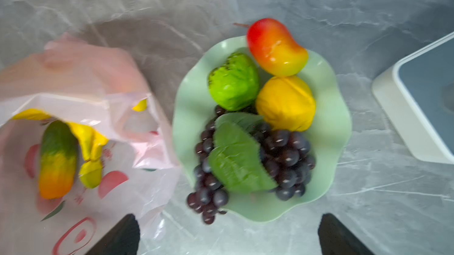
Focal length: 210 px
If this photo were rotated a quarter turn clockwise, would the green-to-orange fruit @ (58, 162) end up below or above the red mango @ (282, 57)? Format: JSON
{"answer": "above"}
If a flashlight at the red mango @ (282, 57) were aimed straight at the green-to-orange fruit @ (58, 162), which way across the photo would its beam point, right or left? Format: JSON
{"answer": "left"}
